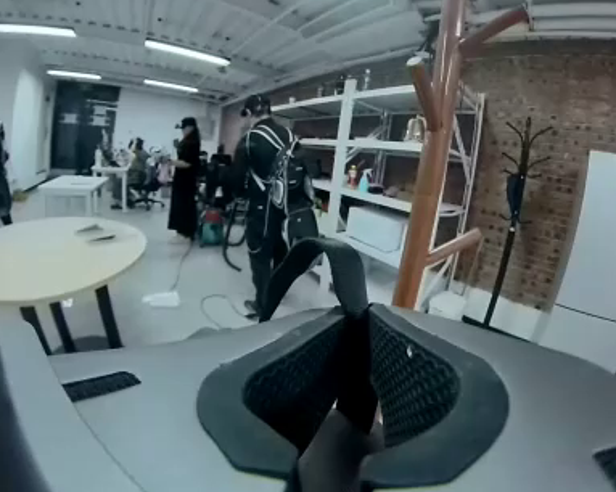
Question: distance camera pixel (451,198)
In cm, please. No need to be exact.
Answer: Its depth is about 182cm.

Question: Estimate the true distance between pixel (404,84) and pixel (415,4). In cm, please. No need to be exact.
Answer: Estimated: 81cm.

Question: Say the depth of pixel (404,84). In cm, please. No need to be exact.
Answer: That's 194cm.

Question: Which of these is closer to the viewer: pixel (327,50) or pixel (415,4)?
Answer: Pixel (415,4), I think.

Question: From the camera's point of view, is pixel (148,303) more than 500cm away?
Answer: nope

